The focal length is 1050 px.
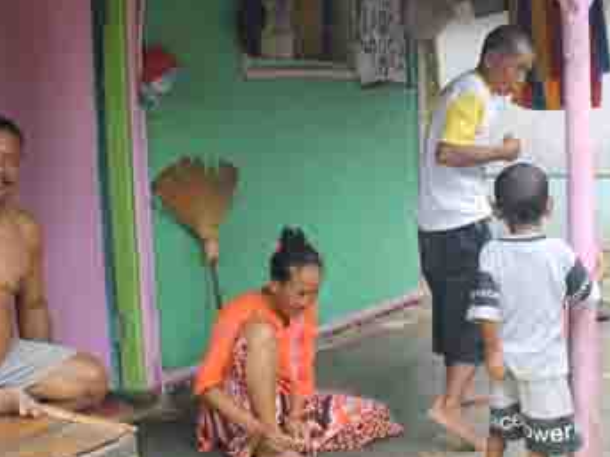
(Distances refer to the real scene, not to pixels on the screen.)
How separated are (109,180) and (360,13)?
227 cm

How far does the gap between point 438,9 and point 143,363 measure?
10.6ft

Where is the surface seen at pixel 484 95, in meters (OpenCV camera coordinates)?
(0.75, -0.56, 4.33)

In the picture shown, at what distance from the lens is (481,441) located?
443cm

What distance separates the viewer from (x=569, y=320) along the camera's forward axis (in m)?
3.97

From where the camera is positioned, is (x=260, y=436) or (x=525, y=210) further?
(x=260, y=436)

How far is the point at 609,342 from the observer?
21.3ft

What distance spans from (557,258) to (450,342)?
3.28 feet

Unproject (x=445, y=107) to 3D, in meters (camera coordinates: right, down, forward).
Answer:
(0.59, -0.51, 4.38)

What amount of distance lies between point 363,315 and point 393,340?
0.42 meters

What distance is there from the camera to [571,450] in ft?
12.1

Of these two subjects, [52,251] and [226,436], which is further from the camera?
[52,251]

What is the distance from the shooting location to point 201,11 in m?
5.46

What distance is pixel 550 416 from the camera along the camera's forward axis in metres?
3.62

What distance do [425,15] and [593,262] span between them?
131 inches

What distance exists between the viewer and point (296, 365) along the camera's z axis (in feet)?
14.4

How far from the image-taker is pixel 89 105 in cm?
504

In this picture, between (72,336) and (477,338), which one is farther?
(72,336)

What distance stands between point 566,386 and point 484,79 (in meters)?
1.39

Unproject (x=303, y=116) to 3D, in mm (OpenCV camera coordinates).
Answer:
(-10, -661, 6222)

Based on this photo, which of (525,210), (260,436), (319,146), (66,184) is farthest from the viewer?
(319,146)

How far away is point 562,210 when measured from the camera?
1049cm

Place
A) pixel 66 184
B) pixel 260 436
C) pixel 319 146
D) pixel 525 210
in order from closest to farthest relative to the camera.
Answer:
1. pixel 525 210
2. pixel 260 436
3. pixel 66 184
4. pixel 319 146
